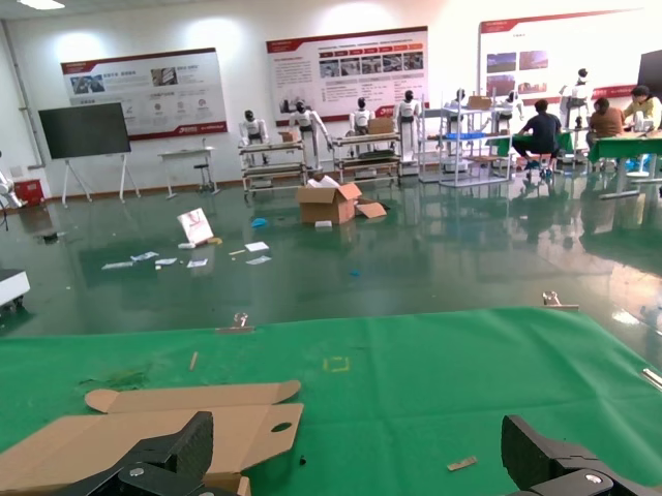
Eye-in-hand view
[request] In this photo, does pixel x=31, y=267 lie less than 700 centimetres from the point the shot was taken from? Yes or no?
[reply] yes
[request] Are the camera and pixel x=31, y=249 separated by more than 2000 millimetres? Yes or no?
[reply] yes
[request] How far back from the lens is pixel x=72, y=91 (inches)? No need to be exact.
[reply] ~247 inches
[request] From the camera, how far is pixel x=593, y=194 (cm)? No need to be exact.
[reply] ~490 centimetres
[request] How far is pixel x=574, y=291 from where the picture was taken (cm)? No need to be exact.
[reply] ~255 centimetres
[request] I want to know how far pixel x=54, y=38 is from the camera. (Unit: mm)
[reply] ~6048 millimetres
